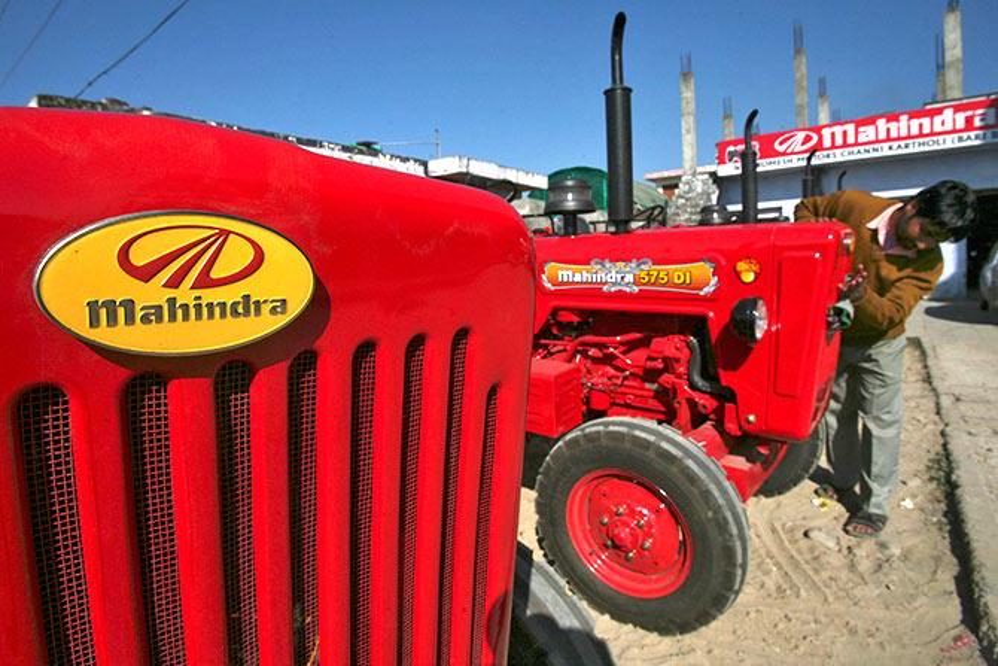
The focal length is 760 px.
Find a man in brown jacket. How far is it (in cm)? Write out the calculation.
Pixel: (881, 333)
Edge pixels: (851, 535), (898, 201)
Size in pixels = sqrt((898 - 851)^2 + (535 - 201)^2) = 337 px
Real size: about 136.1 cm
Distance from the camera = focal length * real size / size in pixels = 760 * 136.1 / 337 = 306.9 cm
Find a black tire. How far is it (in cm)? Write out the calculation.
Pixel: (681, 499)
Edge pixels: (565, 435), (729, 605)
Size in pixels = sqrt((729 - 565)^2 + (605 - 435)^2) = 236 px
Real size: about 76.5 cm
Distance from the camera = focal length * real size / size in pixels = 760 * 76.5 / 236 = 246.4 cm
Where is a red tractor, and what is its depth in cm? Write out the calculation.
Pixel: (675, 389)
Edge pixels: (621, 14), (644, 626)
Size in pixels = sqrt((644 - 621)^2 + (626 - 14)^2) = 612 px
Real size: about 211.2 cm
Distance from the camera = focal length * real size / size in pixels = 760 * 211.2 / 612 = 262.3 cm
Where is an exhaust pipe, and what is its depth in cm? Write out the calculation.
Pixel: (618, 136)
Edge pixels: (617, 12), (620, 233)
Size in pixels = sqrt((620 - 617)^2 + (233 - 12)^2) = 221 px
Real size: about 75.4 cm
Distance from the camera = focal length * real size / size in pixels = 760 * 75.4 / 221 = 259.3 cm
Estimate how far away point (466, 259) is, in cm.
135.7
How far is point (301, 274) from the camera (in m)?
1.148
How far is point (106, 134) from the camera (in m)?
1.042
